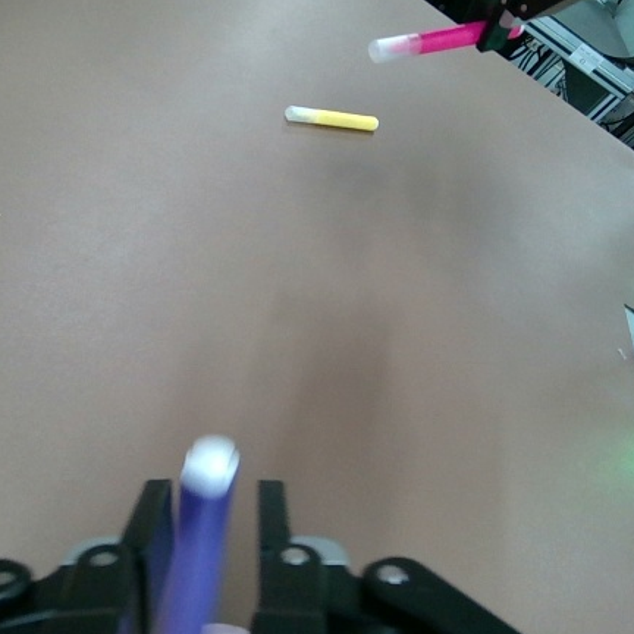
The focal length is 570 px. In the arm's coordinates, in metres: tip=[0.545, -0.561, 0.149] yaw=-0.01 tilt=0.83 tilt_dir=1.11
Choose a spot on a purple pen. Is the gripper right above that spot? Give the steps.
Purple pen: at (204, 542)
Spot straight below the gripper: (192, 529)
Gap right in the picture ≈ 0.005 m
Gap up in the picture ≈ -0.004 m
Picture right, in the arm's axes = (cos(yaw), sin(yaw)) = (cos(-0.01), sin(-0.01)) = (1.000, -0.010)
Picture up, in the arm's axes = (-sin(yaw), cos(yaw)) = (0.010, 1.000)
Move = gap right × picture right + gap up × picture up = 0.005 × (1.000, -0.010) + (-0.004) × (0.010, 1.000) = (0.005, -0.004) m
New position = tip + move = (0.545, -0.561) + (0.005, -0.004) = (0.550, -0.565) m
Length of the move = √(0.005² + (-0.004)²) = 0.006 m
Lined up (within 0.02 m)? 0.006 < 0.02, so yes
